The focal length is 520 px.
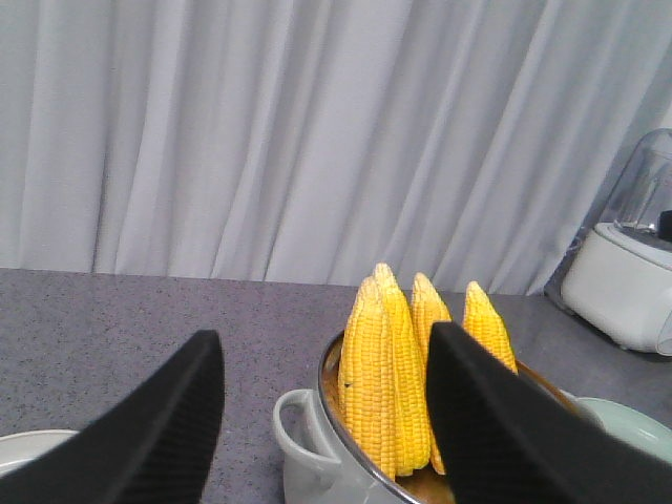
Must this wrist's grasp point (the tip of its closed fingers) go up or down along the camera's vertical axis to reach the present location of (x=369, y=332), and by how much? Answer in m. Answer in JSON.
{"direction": "down", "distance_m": 0.053}

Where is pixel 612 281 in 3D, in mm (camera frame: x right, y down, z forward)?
(499, 87, 907)

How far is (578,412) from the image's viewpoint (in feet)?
1.53

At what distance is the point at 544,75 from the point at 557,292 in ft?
1.39

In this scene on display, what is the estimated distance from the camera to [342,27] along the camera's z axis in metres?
0.69

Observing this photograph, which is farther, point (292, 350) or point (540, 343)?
point (540, 343)

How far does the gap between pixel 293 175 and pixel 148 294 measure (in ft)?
0.85

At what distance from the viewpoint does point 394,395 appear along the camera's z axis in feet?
1.39

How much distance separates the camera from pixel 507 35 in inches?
30.56

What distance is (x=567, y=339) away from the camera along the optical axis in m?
0.90

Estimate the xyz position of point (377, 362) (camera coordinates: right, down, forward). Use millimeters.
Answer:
(43, 106, 419)

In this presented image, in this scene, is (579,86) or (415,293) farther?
(579,86)

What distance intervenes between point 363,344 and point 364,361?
13 millimetres

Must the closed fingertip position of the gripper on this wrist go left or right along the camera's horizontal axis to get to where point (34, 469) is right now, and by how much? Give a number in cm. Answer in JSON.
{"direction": "left", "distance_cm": 3.6}

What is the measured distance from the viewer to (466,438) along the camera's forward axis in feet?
0.31

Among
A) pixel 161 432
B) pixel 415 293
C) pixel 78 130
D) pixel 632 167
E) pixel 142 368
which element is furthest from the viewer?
pixel 632 167

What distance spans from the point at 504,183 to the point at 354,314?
1.869 ft

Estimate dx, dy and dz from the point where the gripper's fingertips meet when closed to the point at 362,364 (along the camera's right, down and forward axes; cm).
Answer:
(3.1, 7.7, 29.8)

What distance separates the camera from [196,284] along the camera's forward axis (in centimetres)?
76.0

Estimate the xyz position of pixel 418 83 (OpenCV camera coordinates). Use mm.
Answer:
(139, -218, 768)

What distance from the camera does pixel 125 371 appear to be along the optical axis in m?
0.56

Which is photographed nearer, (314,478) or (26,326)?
(314,478)

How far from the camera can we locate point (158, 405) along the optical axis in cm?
8.3

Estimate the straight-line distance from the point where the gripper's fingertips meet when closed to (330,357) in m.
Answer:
0.33

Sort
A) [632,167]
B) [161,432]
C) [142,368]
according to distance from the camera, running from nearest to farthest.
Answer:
[161,432] → [142,368] → [632,167]

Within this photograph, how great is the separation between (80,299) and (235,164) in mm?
263

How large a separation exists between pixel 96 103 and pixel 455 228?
58.7 centimetres
